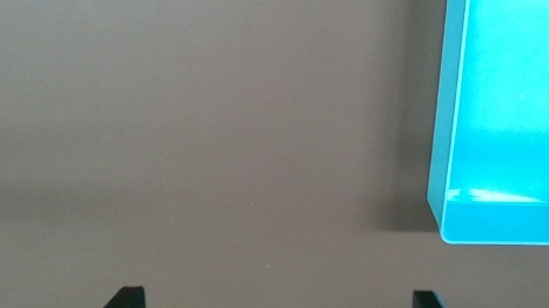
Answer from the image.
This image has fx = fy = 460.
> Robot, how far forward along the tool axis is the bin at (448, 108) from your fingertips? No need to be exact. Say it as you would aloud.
three hundred ninety-five millimetres
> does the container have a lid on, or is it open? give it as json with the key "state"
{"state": "open"}
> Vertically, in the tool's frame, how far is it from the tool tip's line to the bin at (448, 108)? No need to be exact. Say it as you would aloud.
up by forty-four millimetres
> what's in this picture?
a bright blue plastic bin sits at the right edge of a plain grey-brown surface, with two dark gripper tips poking in at the bottom.
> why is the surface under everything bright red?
it's not red, it's a dull grey-brown
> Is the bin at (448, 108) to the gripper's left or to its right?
right
